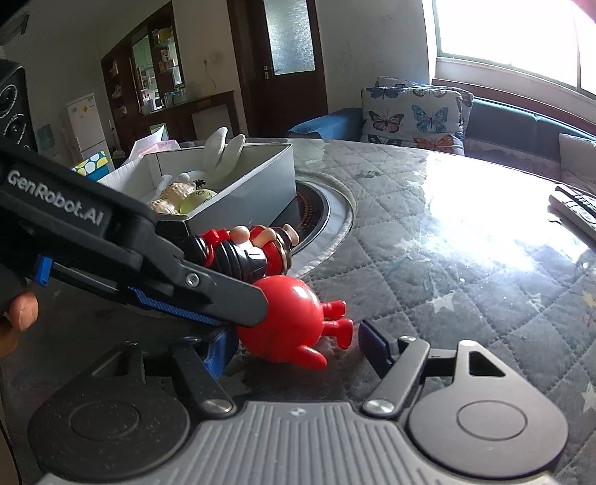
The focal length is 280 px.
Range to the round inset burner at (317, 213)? ~30.5 cm
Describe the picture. A black gripper is around a red toy on a quilted-patterned table with a box of items, in a living room with a sofa, a door and a bright window.
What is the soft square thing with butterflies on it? It is a cushion on the sofa.
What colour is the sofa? The sofa is blue.
